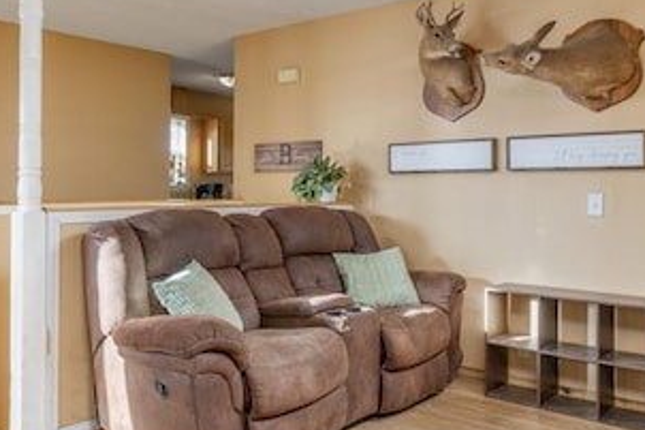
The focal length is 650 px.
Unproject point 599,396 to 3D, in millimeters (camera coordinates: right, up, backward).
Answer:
(1450, -947, -3469)

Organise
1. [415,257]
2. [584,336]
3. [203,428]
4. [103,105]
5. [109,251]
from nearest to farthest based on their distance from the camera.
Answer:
[203,428], [109,251], [584,336], [415,257], [103,105]

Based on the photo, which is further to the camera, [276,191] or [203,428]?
[276,191]

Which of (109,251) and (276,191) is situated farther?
(276,191)

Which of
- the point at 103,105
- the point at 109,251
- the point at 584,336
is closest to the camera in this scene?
the point at 109,251

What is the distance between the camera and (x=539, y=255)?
3963 mm

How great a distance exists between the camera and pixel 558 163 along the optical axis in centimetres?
386

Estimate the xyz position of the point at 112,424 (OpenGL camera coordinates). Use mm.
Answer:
(-980, -971, -3057)

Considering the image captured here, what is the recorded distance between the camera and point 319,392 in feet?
9.44

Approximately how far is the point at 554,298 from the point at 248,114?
295 centimetres

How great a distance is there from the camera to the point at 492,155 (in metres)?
4.11

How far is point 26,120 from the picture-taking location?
2962 millimetres

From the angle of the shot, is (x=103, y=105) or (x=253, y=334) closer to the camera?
(x=253, y=334)

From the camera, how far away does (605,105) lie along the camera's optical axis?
3.68m

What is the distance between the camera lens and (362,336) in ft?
10.8

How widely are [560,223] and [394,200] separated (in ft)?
3.87

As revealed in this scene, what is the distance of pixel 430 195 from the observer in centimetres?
444

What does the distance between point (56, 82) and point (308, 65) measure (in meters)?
2.20

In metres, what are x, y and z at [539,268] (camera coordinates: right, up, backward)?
(1.31, -0.32, -3.97)

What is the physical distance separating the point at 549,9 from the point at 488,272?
1653mm

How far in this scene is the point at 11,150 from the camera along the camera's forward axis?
17.0 ft

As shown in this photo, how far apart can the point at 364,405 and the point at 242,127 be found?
295cm

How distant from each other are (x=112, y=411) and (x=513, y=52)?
9.05 ft
